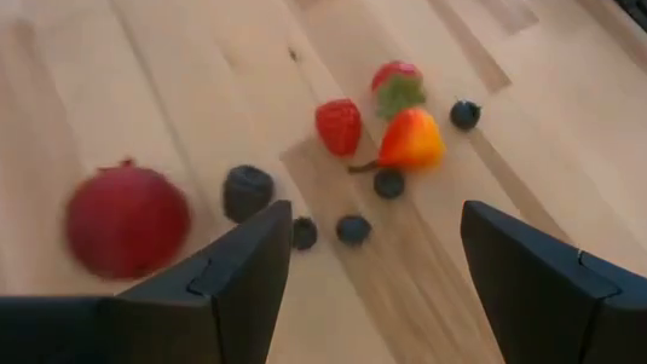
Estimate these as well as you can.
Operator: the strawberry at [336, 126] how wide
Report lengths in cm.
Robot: 2.2 cm
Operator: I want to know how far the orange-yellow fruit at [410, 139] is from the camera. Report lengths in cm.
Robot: 17.8 cm
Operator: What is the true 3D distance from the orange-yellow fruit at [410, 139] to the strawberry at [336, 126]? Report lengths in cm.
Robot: 3.6 cm
